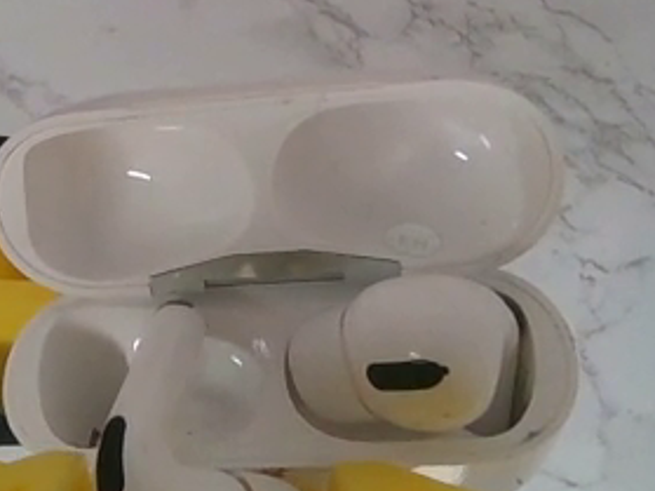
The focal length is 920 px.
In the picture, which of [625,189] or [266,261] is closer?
[266,261]

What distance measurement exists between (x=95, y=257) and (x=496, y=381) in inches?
1.73

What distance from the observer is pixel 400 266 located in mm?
99

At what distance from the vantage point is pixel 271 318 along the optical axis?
0.099 meters

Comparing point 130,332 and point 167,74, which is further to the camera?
point 167,74

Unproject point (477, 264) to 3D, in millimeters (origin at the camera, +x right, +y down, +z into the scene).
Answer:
(15, 2, 98)

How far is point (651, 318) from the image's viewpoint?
0.417 meters

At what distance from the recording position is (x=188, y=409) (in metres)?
0.094

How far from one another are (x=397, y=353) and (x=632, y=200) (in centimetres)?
36.9

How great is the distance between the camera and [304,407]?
0.095 meters

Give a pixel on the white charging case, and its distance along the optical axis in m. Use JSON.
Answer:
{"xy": [522, 438], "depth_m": 0.092}

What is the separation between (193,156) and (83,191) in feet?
0.044

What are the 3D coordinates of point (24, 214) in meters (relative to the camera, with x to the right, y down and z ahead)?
(-0.033, -0.003, 0.097)

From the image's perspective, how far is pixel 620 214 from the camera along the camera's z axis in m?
0.433

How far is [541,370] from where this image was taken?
0.312ft

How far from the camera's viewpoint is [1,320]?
10.9cm

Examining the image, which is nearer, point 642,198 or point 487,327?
point 487,327
